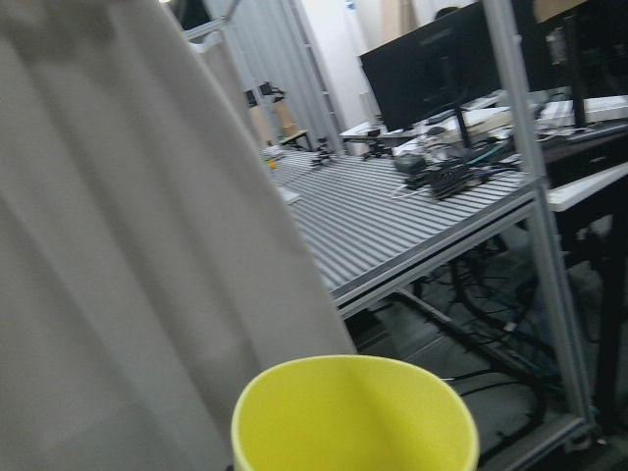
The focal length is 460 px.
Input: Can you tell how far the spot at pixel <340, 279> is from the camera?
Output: approximately 0.931 m
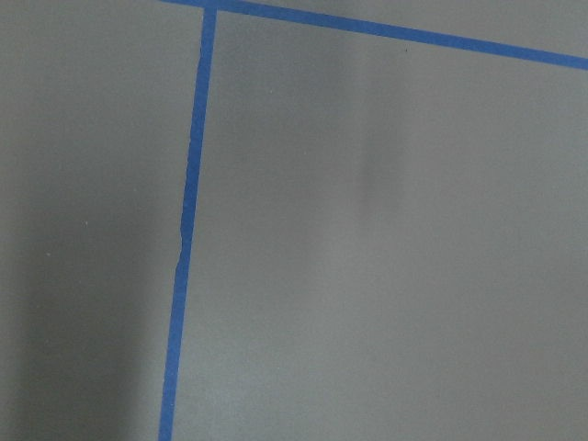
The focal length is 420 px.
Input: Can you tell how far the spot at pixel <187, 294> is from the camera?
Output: approximately 0.332 m
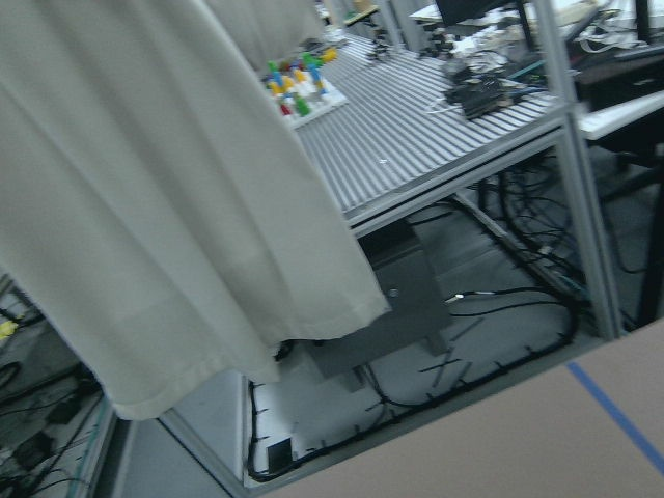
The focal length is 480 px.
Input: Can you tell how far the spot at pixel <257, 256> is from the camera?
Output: approximately 1.040 m
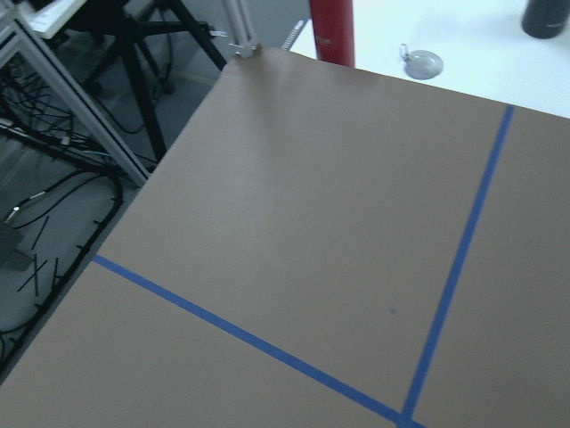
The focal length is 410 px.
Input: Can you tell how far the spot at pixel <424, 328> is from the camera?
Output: approximately 0.414 m
